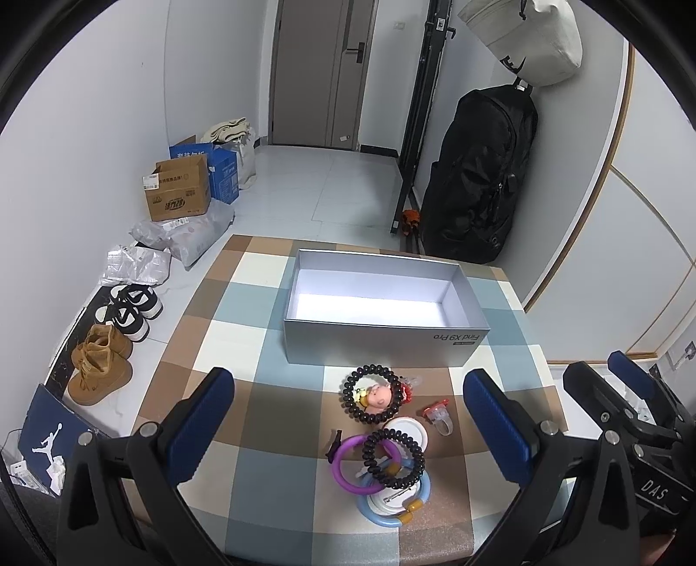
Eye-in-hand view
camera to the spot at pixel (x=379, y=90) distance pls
Roughly 1.829 metres.

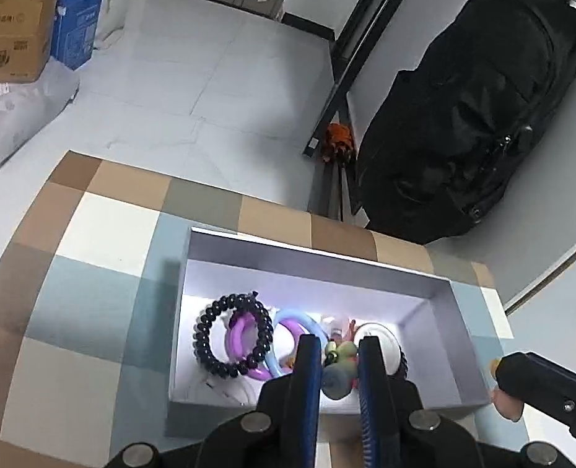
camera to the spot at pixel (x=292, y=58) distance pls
Roughly 1.794 metres.

